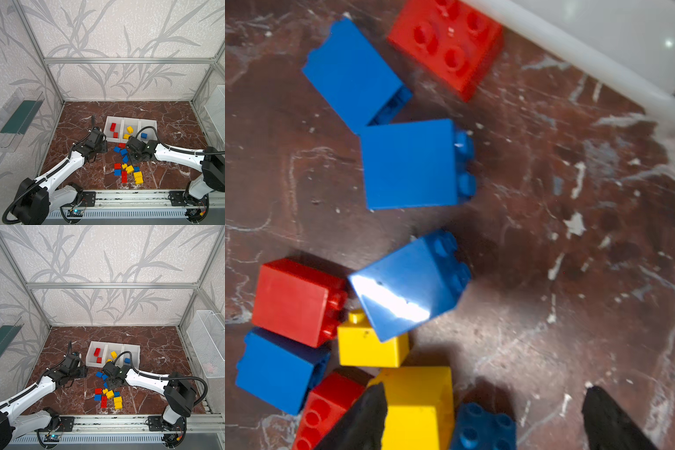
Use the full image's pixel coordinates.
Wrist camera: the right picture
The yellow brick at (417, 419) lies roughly 56 mm from the fingertips.
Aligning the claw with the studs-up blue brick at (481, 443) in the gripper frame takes 1 mm right and 60 mm down.
